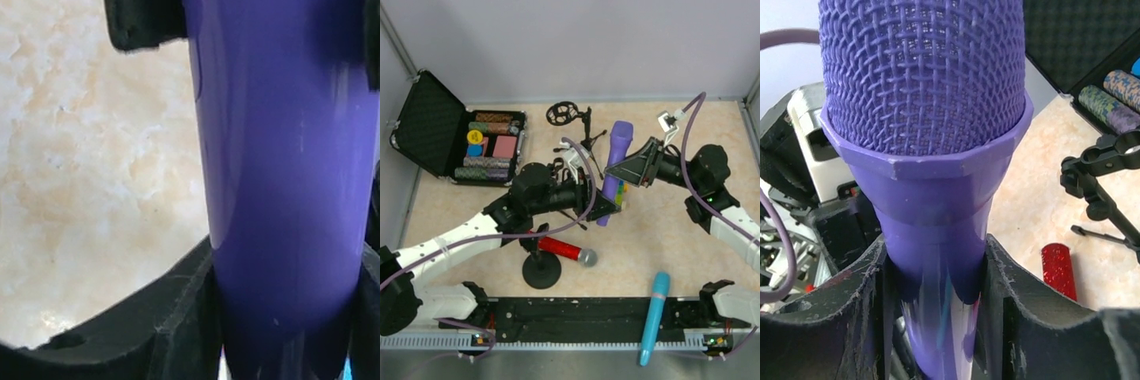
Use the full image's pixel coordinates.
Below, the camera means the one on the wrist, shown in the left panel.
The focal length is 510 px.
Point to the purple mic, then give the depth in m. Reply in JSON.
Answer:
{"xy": [282, 136], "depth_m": 0.077}

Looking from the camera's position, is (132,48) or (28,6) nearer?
(132,48)

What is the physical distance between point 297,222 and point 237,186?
12 millimetres

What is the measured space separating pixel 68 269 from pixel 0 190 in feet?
0.239

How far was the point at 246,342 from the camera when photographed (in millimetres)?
111

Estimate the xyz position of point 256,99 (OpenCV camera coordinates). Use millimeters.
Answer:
(10, -13, 75)

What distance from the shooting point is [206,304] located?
0.111 meters

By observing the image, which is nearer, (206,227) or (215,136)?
(215,136)

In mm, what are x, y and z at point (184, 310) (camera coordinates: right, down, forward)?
(-1, 22, 93)

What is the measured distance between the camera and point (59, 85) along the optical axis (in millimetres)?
437

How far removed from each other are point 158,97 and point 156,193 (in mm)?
100

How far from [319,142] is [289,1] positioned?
23 millimetres

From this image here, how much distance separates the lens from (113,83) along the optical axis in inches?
18.34

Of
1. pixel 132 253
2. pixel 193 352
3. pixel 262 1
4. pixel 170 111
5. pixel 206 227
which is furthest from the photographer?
pixel 170 111

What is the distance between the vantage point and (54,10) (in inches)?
18.41

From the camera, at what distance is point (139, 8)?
80mm

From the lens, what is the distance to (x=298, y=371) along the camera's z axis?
0.111 metres

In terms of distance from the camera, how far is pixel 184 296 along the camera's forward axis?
0.324ft
